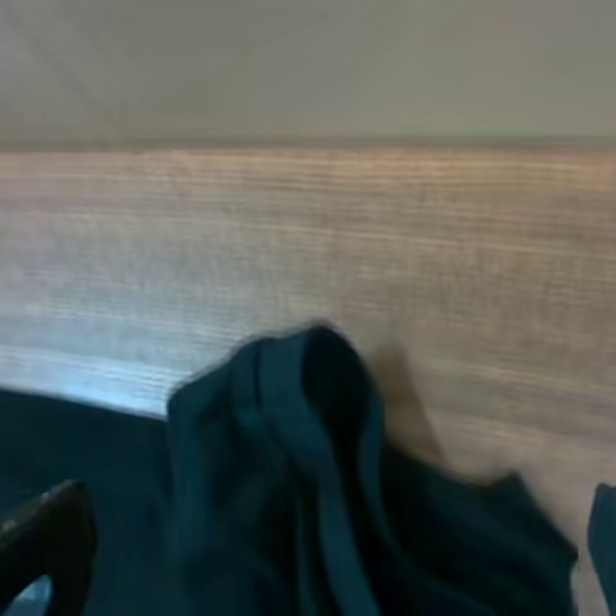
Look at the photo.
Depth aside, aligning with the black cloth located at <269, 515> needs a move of 2 cm left and 5 cm down.
